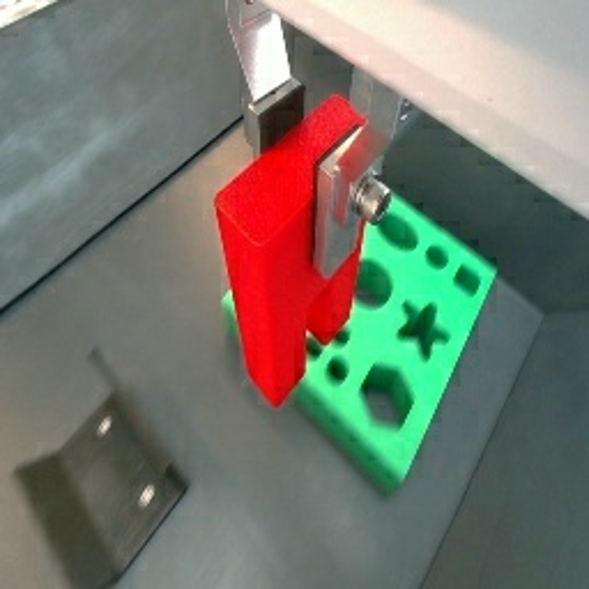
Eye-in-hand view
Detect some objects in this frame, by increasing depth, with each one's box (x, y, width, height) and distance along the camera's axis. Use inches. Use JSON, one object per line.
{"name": "black metal bracket", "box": [16, 391, 170, 198], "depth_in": 13.8}
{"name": "green shape sorting board", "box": [292, 198, 203, 294], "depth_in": 15.6}

